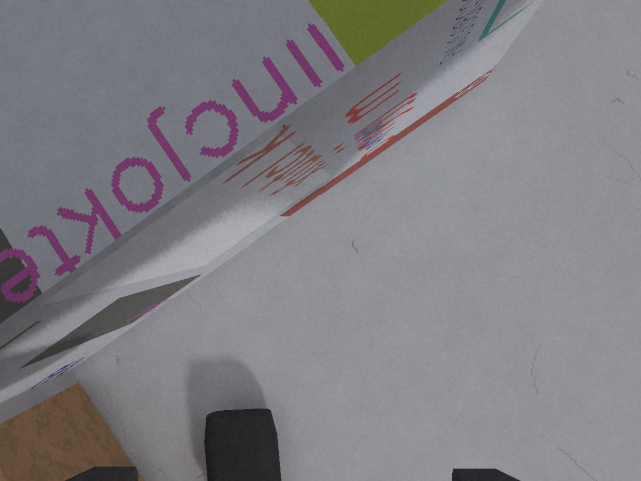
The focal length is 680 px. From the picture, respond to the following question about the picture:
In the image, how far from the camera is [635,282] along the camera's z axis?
16.2 cm

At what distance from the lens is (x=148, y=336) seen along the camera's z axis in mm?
173

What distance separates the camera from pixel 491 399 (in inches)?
6.53

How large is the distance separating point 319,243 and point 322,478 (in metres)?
0.058

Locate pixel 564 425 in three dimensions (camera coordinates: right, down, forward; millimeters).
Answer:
(57, 44, 165)

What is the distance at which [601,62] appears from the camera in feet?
0.530

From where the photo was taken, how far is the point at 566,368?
164mm

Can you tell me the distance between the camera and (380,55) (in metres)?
0.070

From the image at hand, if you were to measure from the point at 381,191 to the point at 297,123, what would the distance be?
0.311ft

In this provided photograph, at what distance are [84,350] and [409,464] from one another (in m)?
0.082

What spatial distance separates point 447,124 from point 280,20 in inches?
3.96

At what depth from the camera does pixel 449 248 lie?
0.544 feet

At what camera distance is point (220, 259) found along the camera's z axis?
156 mm

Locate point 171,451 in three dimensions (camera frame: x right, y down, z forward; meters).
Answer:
(-0.038, 0.054, 0.173)
